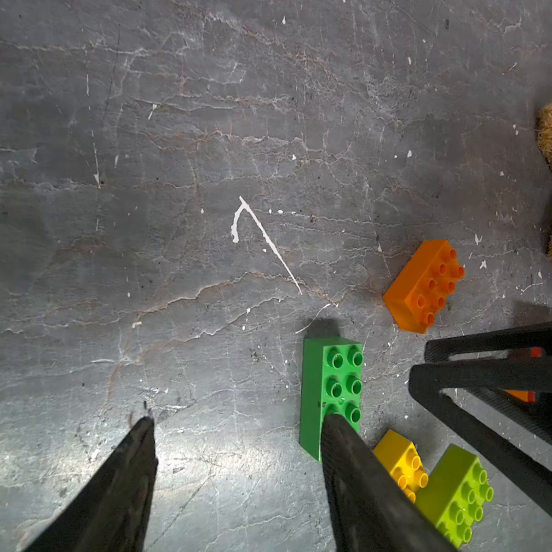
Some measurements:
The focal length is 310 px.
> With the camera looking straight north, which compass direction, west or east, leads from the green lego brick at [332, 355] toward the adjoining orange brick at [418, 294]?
East.
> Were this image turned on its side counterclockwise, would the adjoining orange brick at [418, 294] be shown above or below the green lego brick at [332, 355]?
Above.
